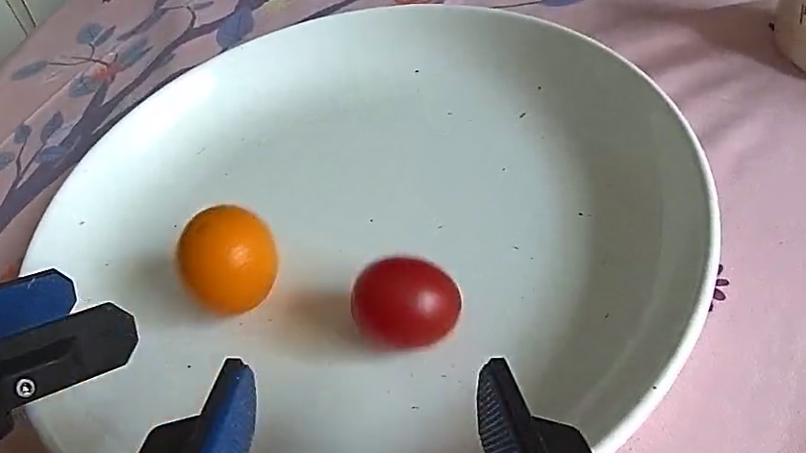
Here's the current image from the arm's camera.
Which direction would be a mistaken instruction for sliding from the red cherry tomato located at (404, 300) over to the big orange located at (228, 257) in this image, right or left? right
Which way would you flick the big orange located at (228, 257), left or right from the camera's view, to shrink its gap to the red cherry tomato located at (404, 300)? right
